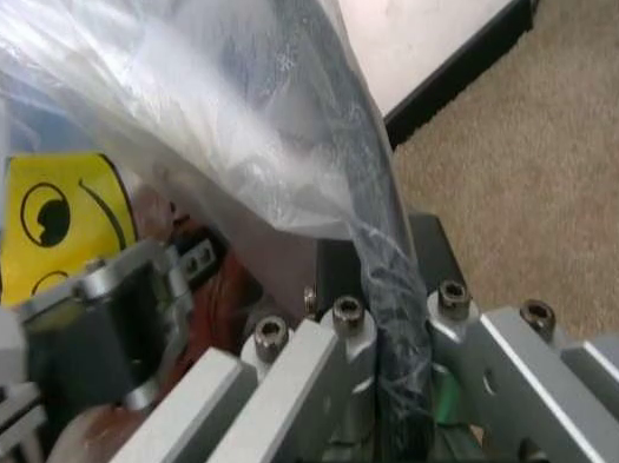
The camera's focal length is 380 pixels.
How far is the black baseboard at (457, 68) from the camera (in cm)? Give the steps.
Physical size ≈ 4.6 cm
Opposite edges: (449, 59), (470, 82)
Apparent size = √((470 − 449)² + (82 − 59)²) = 31 px
Depth = focal length × physical size ÷ apparent size = 380 × 4.6 ÷ 31 = 56.4 cm
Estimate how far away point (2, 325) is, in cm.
11.5
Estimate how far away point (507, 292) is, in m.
0.414
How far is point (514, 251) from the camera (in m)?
0.431
